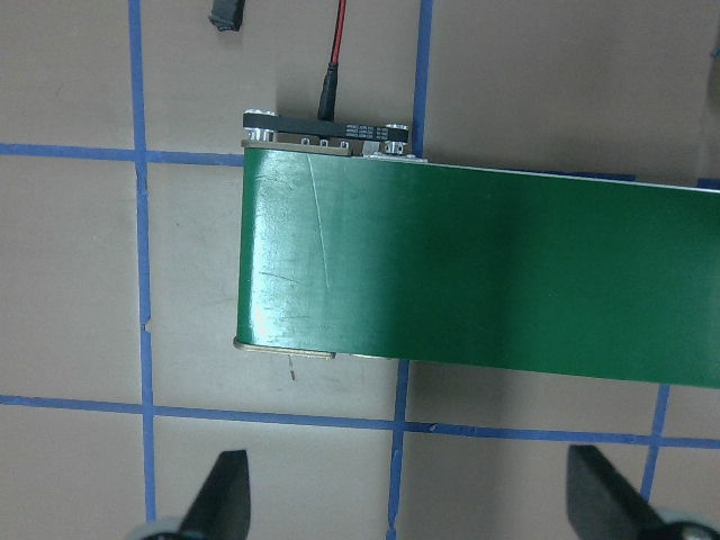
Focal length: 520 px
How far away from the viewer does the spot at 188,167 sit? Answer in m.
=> 0.454 m
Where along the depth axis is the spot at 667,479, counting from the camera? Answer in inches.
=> 19.6 in
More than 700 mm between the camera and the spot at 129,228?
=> no
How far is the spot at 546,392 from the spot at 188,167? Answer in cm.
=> 38.1 cm
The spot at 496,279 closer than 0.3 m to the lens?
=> no
